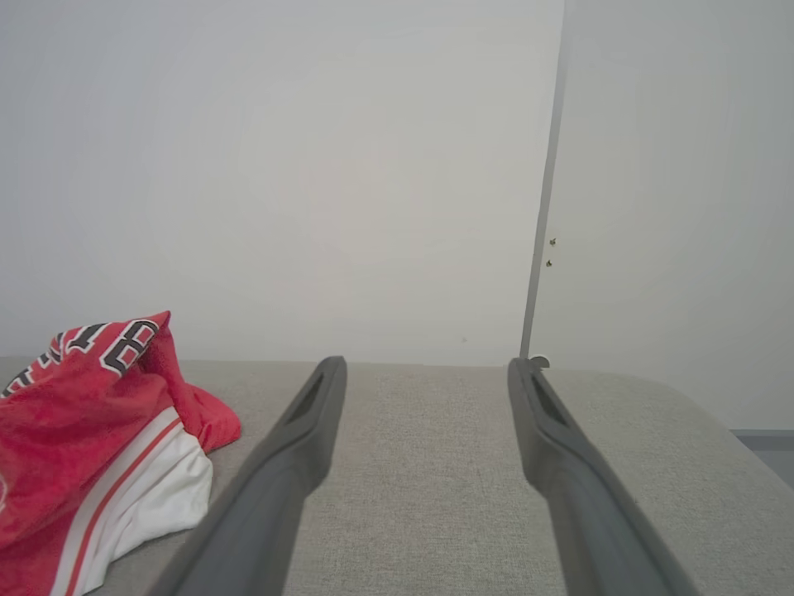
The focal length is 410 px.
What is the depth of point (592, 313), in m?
0.746
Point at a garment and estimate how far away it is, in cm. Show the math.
Pixel: (72, 478)
Edges: (0, 396), (108, 563)
Apparent size = √((108 − 0)² + (563 − 396)²) = 199 px
Physical size ≈ 10.9 cm
Depth = focal length × physical size / apparent size = 410 × 10.9 / 199 = 22.5 cm
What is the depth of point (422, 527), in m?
0.267
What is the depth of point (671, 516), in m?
0.290
